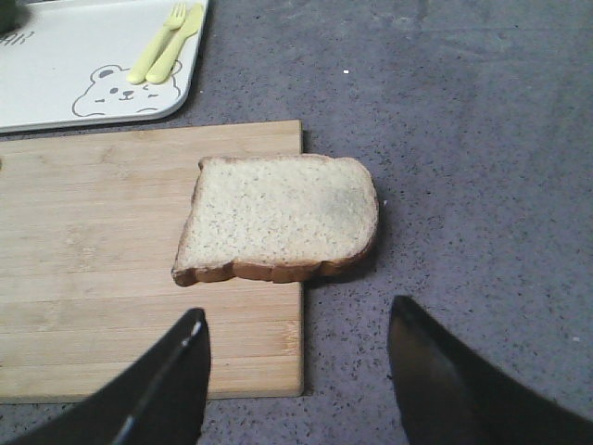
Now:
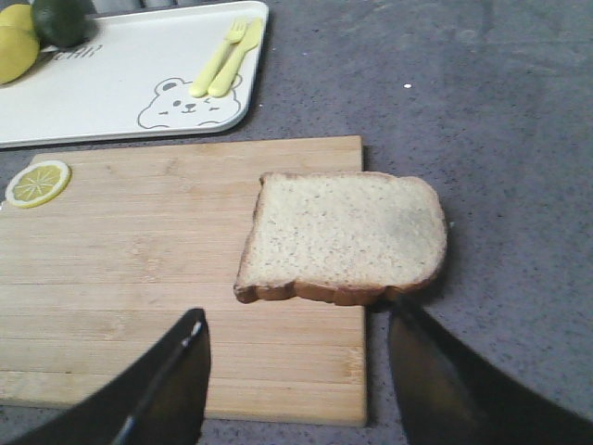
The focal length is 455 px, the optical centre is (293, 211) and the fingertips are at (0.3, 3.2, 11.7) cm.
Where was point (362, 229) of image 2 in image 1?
[299, 209]
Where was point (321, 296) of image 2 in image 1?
[260, 274]
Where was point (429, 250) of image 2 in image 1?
[362, 226]
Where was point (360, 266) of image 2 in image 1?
[297, 244]
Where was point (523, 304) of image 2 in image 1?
[448, 273]
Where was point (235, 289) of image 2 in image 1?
[173, 273]
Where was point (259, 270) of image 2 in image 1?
[198, 252]
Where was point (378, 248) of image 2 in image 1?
[314, 227]
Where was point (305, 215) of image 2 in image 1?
[243, 198]
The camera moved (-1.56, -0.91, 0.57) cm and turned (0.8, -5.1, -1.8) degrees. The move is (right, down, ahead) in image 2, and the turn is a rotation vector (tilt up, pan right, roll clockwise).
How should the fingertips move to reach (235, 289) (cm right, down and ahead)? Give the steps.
Same point in image 1: (173, 273)
Lens distortion: small
Corrected for the turn = (173, 273) rotated by (-0.8, 5.1, 1.8) degrees = (213, 275)
Disparity in x = 213 − 235 = -22 px
Pixels from centre = 213 − 293 = -80 px
Depth = (focal length × move right − pixels from centre × move ahead) / disparity = (455 × (-1.56) − (-80) × 0.57) / (-22) = (-709.8 − (-45.6)) / (-22) = -664.2 / (-22) = 30.2 cm
Right of the camera = (x − centre x) × depth / focal length = (235 − 293) × 30.2 / 455 = -3.8 cm
Down from the camera = (y − centre y) × depth / focal length = (289 − 211) × 30.2 / 455 = 5.2 cm
Offset = (right, down, depth) − fingertips = (-3.8, 5.2, 30.2) − (0.3, 3.2, 11.7) = (-4.1, 2.0, 18.5) cm
Is that point where the fingertips would close? no
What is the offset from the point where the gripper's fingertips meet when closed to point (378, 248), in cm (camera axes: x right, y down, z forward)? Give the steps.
Same point in image 1: (314, 227)
Lens distortion: small
Corrected for the turn = (314, 227) rotated by (-0.8, 5.1, 1.8) degrees = (354, 235)
Disparity in x = 354 − 378 = -24 px
Pixels from centre = 354 − 293 = 61 px
Depth = (focal length × move right − pixels from centre × move ahead) / disparity = (455 × (-1.56) − 61 × 0.57) / (-24) = (-709.8 − 34.77) / (-24) = -744.57 / (-24) = 31.0 cm
Right of the camera = (x − centre x) × depth / focal length = (378 − 293) × 31.0 / 455 = 5.8 cm
Down from the camera = (y − centre y) × depth / focal length = (248 − 211) × 31.0 / 455 = 2.5 cm
Offset = (right, down, depth) − fingertips = (5.8, 2.5, 31.0) − (0.3, 3.2, 11.7) = (5.5, -0.7, 19.3) cm
Is that point where the fingertips would close? no
